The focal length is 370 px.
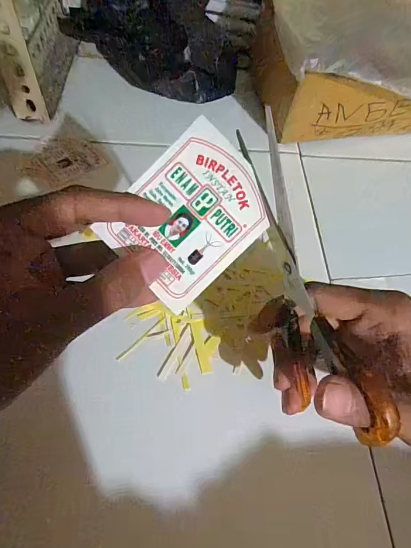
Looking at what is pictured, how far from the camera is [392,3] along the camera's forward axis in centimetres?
43.7

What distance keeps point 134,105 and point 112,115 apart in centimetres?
3.2

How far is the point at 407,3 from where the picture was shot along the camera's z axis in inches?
17.53

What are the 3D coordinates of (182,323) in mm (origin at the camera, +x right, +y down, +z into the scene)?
(-18, 39, 286)

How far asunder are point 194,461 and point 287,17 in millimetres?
414

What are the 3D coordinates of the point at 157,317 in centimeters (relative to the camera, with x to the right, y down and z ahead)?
(-3.8, 3.4, 29.0)

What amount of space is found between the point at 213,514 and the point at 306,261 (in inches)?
16.86

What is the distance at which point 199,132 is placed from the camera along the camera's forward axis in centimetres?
18.3

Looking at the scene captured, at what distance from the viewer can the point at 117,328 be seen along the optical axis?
281 millimetres

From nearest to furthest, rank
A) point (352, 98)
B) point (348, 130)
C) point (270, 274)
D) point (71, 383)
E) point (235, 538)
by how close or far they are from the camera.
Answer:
1. point (235, 538)
2. point (71, 383)
3. point (270, 274)
4. point (352, 98)
5. point (348, 130)

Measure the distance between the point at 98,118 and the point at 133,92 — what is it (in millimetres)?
66

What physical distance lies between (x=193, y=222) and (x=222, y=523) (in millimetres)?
186

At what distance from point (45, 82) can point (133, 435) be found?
0.407 m

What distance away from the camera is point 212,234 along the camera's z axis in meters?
0.191

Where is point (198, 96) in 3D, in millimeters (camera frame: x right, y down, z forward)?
(-9, -214, 440)

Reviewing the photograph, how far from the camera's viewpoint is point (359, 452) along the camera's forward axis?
0.248 meters

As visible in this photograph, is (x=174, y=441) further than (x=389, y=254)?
No

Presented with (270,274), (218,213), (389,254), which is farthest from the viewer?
(389,254)

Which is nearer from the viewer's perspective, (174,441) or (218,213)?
(218,213)

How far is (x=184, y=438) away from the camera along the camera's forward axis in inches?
9.76

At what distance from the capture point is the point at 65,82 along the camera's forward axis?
17.49 inches

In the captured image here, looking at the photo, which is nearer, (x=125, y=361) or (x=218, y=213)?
(x=218, y=213)

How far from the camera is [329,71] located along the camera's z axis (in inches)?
12.77
